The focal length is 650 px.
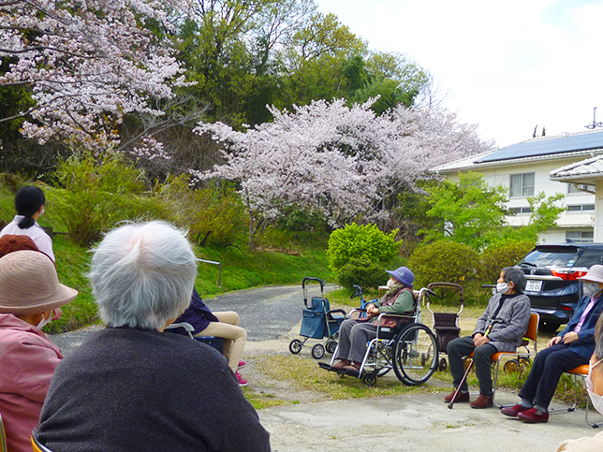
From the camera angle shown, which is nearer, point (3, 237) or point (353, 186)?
point (3, 237)

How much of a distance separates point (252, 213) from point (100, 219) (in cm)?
1015

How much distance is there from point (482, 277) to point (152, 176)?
51.2 feet

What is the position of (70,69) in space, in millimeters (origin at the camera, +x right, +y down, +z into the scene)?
(-4790, -3273, 14104)

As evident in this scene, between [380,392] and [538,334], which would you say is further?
[538,334]

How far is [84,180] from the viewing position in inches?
628

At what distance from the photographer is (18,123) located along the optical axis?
67.8 feet

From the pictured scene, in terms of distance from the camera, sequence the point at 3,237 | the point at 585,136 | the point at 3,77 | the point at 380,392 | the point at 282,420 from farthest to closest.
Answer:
the point at 585,136
the point at 3,77
the point at 380,392
the point at 282,420
the point at 3,237

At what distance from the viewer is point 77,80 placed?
12.9 meters

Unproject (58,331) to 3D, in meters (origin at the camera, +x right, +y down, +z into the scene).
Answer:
(-3.50, 1.53, 9.90)

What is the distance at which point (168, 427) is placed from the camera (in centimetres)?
182

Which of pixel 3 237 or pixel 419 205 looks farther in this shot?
pixel 419 205

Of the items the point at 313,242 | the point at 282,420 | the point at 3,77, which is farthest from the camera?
the point at 313,242

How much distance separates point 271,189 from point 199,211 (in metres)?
5.27

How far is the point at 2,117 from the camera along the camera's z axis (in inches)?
810

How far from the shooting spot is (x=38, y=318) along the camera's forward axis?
3136 mm

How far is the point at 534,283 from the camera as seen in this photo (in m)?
10.7

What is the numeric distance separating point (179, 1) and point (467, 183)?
1231 centimetres

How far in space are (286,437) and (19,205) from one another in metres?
2.83

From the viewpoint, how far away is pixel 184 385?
186 centimetres

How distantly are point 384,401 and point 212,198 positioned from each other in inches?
686

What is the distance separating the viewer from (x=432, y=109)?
118ft

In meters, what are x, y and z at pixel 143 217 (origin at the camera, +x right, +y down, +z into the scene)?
(-3.55, -0.20, 15.23)
